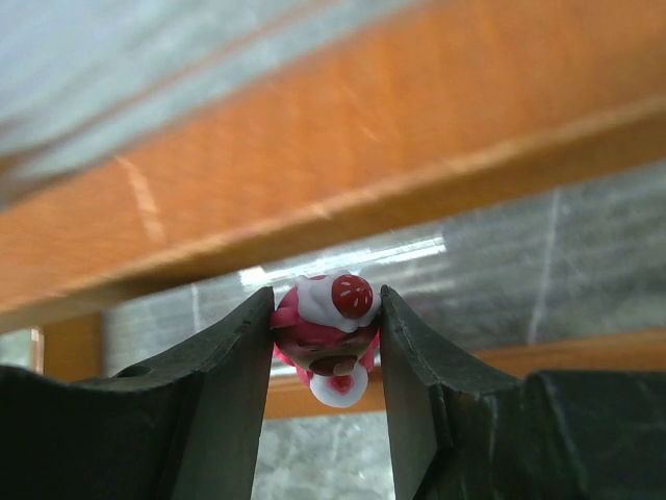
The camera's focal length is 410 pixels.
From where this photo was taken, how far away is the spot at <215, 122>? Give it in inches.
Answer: 1.9
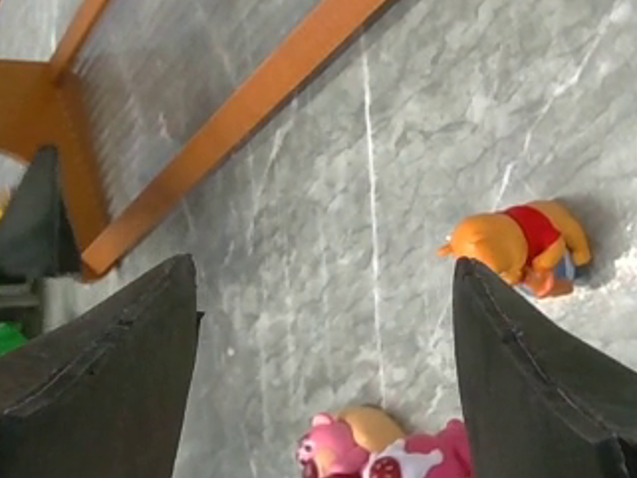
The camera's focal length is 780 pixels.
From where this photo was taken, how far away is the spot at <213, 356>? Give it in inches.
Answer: 20.0
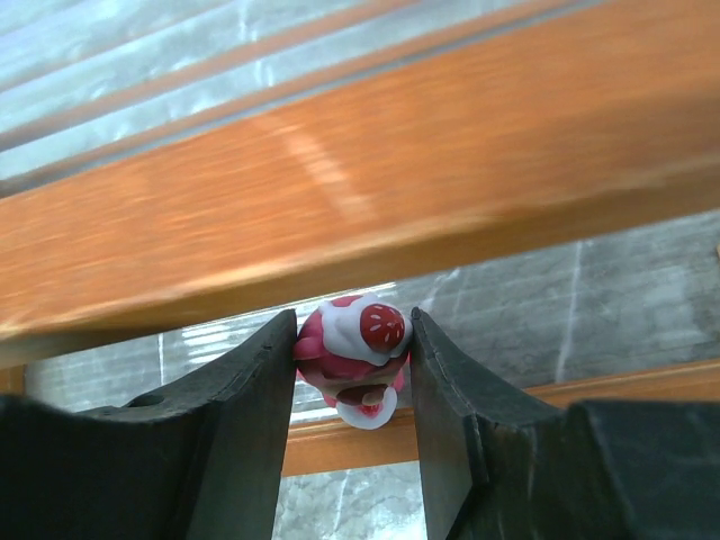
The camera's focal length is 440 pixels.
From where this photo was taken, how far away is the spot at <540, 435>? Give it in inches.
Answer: 1.3
